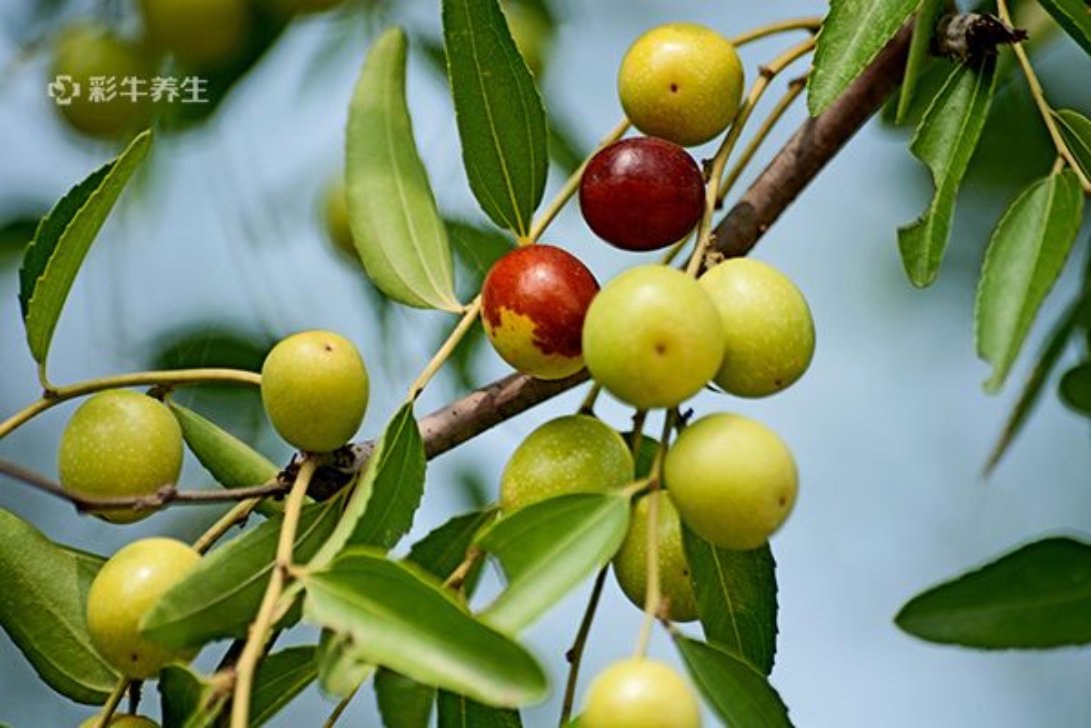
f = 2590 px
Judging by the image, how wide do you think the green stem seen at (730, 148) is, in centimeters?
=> Approx. 0.2 cm.
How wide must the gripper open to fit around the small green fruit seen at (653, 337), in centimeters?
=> Approx. 1.9 cm.
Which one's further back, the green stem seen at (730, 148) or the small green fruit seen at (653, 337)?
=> The green stem.
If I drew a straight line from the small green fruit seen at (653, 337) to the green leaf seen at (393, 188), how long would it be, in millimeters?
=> Approx. 84 mm.
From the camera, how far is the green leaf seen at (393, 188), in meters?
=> Approx. 0.416 m.
